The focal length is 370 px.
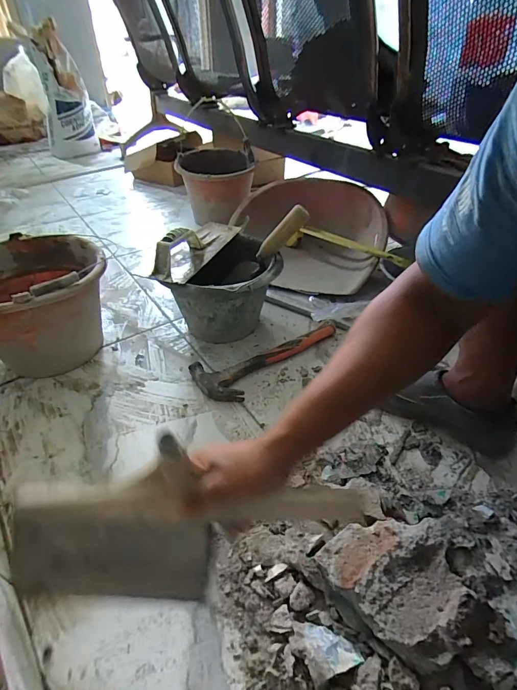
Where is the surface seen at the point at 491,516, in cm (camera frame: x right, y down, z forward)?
(32.2, 23.8, 51.0)

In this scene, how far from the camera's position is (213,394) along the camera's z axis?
67.0 centimetres

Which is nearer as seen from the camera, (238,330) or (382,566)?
(382,566)

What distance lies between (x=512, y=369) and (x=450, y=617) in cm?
34.3

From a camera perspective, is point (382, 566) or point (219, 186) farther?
point (219, 186)

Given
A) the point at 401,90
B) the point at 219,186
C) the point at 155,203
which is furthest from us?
the point at 155,203

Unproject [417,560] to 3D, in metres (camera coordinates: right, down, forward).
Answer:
(0.186, 0.253, 0.434)

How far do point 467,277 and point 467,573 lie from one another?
0.388 metres

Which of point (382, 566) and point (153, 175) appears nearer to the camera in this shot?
point (382, 566)

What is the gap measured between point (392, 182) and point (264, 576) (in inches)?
36.23

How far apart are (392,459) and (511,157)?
467 mm

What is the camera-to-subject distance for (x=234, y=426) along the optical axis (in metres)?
0.639

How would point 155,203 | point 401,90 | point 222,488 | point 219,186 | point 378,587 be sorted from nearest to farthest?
point 222,488
point 378,587
point 401,90
point 219,186
point 155,203

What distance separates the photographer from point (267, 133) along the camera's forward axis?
1.274 metres

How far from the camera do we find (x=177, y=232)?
0.701 metres

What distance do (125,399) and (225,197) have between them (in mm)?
837

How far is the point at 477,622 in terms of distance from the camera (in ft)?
1.294

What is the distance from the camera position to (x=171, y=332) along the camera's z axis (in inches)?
33.45

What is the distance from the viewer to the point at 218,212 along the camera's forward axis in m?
1.281

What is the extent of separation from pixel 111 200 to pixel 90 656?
1.607 m

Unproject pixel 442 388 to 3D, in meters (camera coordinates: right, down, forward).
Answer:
(0.291, 0.068, 0.586)

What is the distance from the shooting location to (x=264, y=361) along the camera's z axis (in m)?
0.744

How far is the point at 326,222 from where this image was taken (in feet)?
3.650
